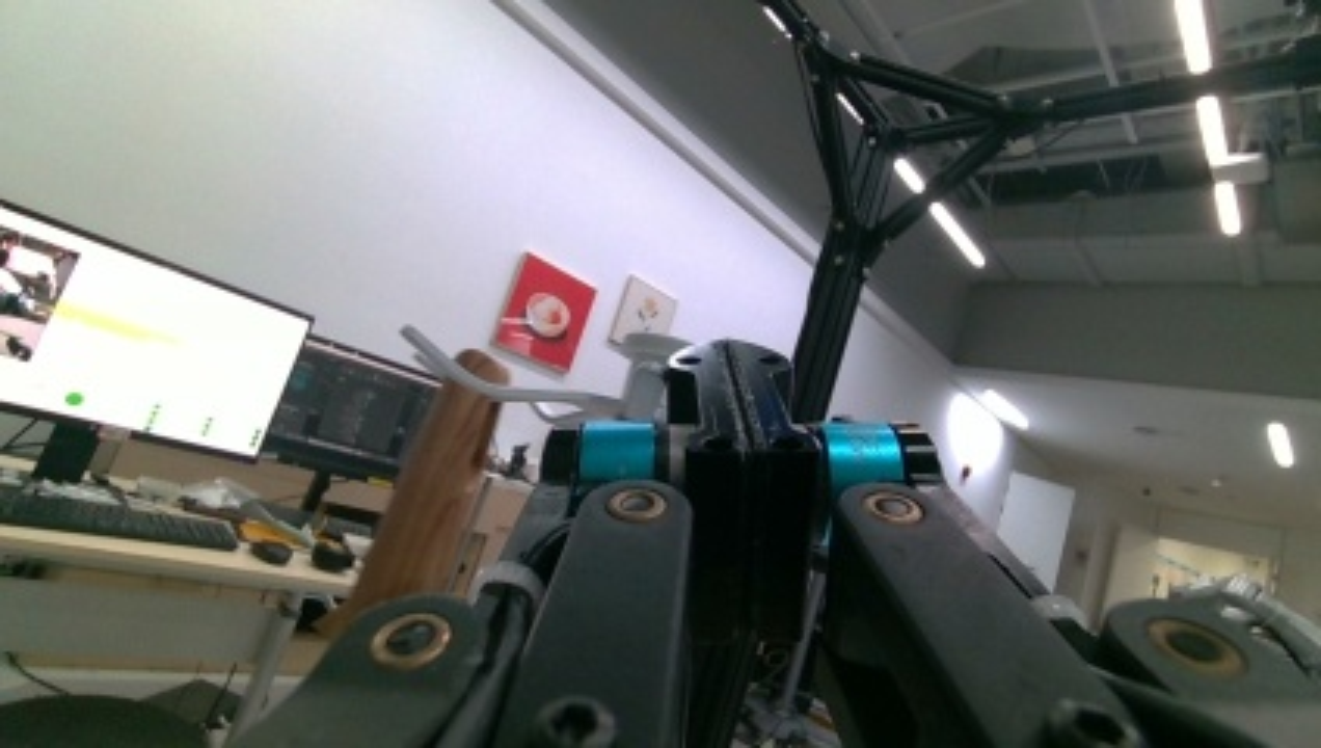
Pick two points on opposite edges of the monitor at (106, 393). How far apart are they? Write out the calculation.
Physical size ≈ 48.6 cm
Opposite edges: (74, 479), (157, 261)
Size in the image = √((157 - 74)² + (479 - 261)²) = 233 px
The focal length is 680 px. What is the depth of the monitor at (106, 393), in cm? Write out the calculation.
Distance = focal length · physical size / size in the image = 680 · 48.6 / 233 = 141.8 cm
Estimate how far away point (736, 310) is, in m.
4.331
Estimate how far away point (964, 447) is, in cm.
629.9
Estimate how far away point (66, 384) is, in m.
1.317
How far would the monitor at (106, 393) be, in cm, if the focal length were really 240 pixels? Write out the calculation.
Distance = focal length · physical size / size in the image = 240 · 48.6 / 233 = 50.1 cm
